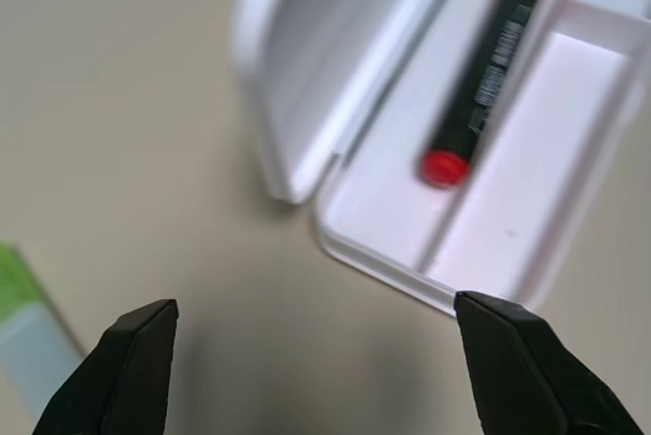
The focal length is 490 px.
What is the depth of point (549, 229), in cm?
18.2
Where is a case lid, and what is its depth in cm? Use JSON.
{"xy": [319, 56], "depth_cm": 15.2}
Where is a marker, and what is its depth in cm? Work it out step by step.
Pixel: (451, 150)
Opposite edges: (462, 78), (496, 95)
Apparent size = √((496 − 462)² + (95 − 78)²) = 38 px
Actual size ≈ 1.5 cm
Distance from the camera = focal length × actual size ÷ apparent size = 490 × 1.5 ÷ 38 = 19.3 cm
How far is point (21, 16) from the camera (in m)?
0.236
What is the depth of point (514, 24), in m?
0.192
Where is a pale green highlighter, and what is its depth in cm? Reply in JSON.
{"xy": [3, 299], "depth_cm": 19.1}
